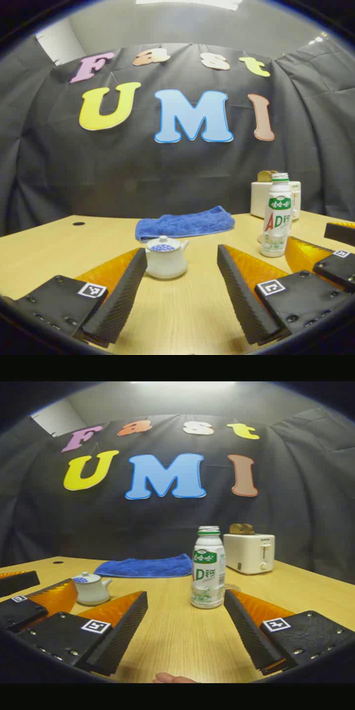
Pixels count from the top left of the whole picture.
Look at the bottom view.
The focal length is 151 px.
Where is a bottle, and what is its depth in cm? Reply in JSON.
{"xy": [208, 572], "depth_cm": 25.7}
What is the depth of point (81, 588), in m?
0.24
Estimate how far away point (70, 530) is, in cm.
67.2
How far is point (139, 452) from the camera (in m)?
0.61
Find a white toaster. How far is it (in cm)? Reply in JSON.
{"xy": [248, 553], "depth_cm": 46.1}
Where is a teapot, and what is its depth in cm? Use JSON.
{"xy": [92, 587], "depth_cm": 24.8}
